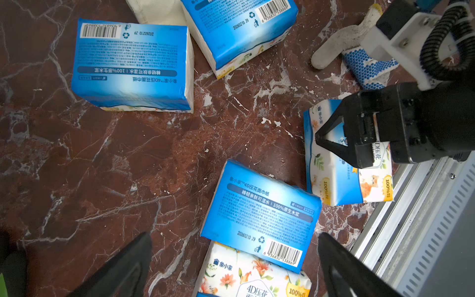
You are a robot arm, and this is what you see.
quick check: the paler blue tissue pack at pixel column 134, row 61 to the left of gripper? Reply YES or NO. -> YES
which direction does the paler blue tissue pack at pixel column 134, row 61 need to be dragged to reach the pale-blue plastic-wrapped tissue pack at pixel column 236, row 28, right or left? -> right
Should the gripper go down or up in the frame to narrow its gap to the pale-blue plastic-wrapped tissue pack at pixel column 236, row 28? -> up
